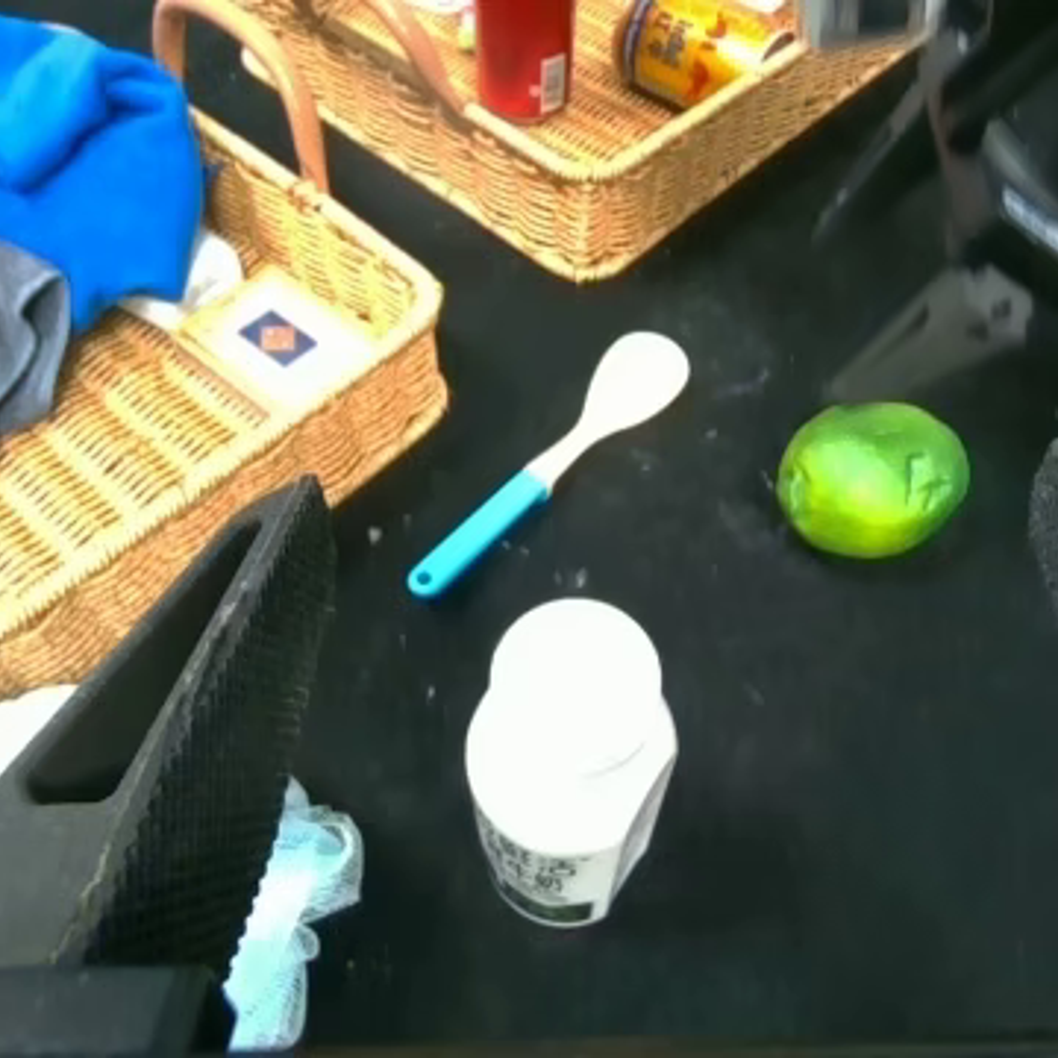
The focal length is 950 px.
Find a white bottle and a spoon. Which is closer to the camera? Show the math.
White bottle: pixel (574, 730), depth ≈ 21.7 cm
Spoon: pixel (639, 380), depth ≈ 46.0 cm
Comparison: 21.7 < 46.0
Closer: white bottle
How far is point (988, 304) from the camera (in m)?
0.310
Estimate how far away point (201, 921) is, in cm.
8.3
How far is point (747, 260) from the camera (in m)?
0.519
